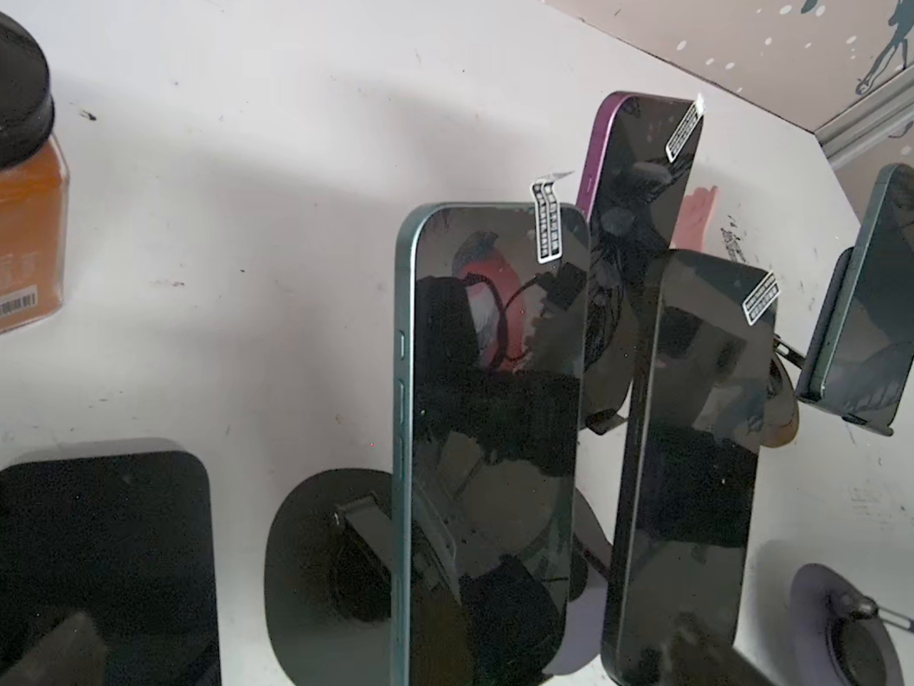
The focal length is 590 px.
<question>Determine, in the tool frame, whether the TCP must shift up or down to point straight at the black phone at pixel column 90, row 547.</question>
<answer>down</answer>
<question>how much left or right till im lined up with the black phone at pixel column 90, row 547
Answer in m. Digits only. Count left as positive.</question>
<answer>+0.093</answer>
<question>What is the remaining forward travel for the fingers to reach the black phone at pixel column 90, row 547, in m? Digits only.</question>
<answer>0.079</answer>
